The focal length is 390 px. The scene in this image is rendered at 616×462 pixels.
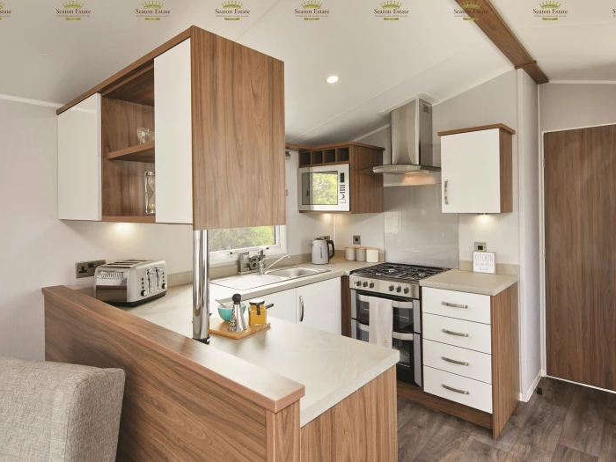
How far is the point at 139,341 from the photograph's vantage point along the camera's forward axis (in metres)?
1.36

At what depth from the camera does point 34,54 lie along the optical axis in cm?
175

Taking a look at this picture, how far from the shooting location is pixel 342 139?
3.97 meters

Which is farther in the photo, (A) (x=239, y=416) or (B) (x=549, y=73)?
(B) (x=549, y=73)

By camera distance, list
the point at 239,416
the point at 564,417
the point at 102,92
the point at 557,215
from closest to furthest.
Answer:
the point at 239,416 → the point at 102,92 → the point at 564,417 → the point at 557,215

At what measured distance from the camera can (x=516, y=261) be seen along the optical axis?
116 inches

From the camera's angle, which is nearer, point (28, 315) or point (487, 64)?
point (28, 315)

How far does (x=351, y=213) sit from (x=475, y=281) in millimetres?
1248

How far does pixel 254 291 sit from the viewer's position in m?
2.53

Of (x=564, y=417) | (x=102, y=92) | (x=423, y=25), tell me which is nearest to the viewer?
(x=102, y=92)

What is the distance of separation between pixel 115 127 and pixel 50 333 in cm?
118

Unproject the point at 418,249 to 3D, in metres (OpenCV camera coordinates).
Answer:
(1.03, 0.17, 3.69)

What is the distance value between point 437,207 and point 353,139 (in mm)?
1135

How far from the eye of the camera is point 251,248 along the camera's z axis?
353cm

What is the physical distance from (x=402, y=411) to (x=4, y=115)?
3074mm

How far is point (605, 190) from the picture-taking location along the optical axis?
9.82 feet

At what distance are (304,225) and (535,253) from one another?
2.06 metres

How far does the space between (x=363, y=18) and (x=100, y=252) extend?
6.60ft

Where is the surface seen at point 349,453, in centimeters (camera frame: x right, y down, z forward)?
(14, 73, 128)

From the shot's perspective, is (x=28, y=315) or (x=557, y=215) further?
(x=557, y=215)

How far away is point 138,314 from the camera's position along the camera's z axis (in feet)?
6.47

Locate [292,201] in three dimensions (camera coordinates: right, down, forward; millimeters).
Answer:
(-157, -299, 3909)

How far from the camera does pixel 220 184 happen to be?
135 centimetres
